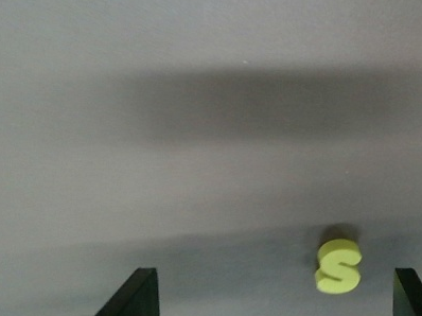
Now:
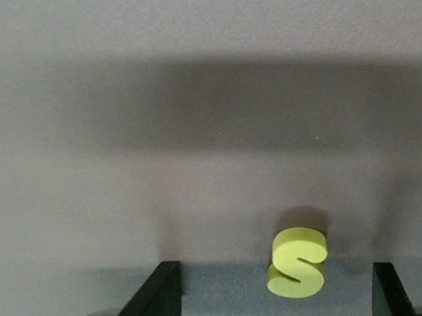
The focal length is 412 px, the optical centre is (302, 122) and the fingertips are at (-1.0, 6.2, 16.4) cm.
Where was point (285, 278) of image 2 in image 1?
[330, 278]
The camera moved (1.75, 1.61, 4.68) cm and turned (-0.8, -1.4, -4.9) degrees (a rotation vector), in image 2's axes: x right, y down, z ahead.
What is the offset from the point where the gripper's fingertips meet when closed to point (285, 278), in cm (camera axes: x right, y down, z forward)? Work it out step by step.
Same point in image 1: (330, 278)
Lens distortion: small
With the camera's turn undone = (330, 278) rotated by (0.8, 1.4, 4.9) degrees = (327, 274)
Parallax in x = 327 - 285 = 42 px
Pixels from centre = 327 - 302 = 25 px
Depth = (focal length * move right - pixels from centre * move ahead) / parallax = (412 * 1.75 - 25 * 4.68) / 42 = (721 - 117) / 42 = 604 / 42 = 14.4 cm
Right of the camera = (x - centre x) * depth / focal length = (285 - 302) * 14.4 / 412 = -0.6 cm
Down from the camera = (y - centre y) * depth / focal length = (278 - 122) * 14.4 / 412 = 5.5 cm
From the fingertips = (right, down, depth) - fingertips = (-0.6, 5.5, 14.4) - (-1.0, 6.2, 16.4) = (0.4, -0.7, -2.0) cm
Between the fingers? yes
